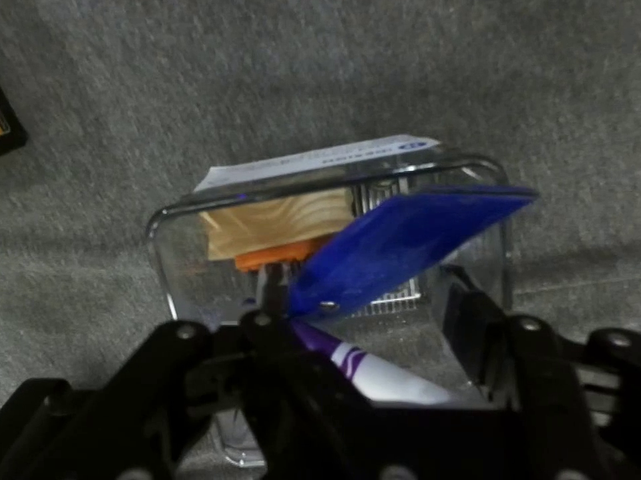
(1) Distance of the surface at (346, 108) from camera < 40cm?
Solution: yes
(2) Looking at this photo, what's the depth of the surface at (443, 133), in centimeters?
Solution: 20.4cm
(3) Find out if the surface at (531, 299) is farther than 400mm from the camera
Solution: no
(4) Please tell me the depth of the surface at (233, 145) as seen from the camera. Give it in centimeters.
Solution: 20.7cm
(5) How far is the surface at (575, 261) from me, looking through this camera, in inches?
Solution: 8.9in
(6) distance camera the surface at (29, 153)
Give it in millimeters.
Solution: 210mm
